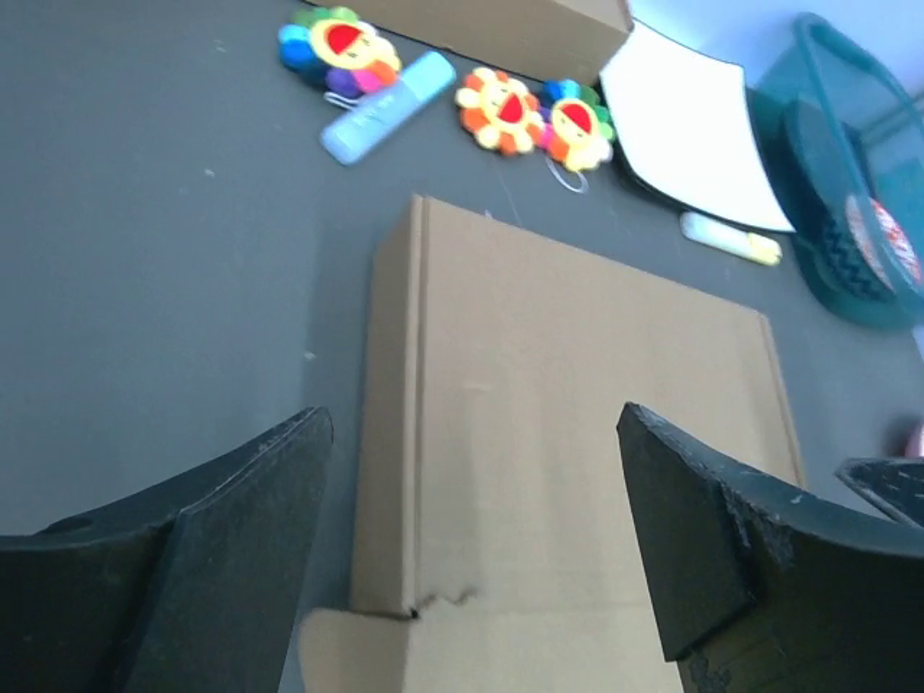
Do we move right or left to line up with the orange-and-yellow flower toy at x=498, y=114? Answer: Right
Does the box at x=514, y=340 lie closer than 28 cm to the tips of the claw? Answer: Yes
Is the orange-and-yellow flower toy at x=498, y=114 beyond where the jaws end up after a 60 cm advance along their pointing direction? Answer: No
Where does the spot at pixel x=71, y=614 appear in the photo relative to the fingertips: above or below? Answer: Below
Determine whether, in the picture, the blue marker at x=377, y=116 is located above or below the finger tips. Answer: Above
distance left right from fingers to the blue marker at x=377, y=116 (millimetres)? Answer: Left by 58 mm
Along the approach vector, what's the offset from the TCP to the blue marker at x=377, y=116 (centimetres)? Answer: 23.6 cm
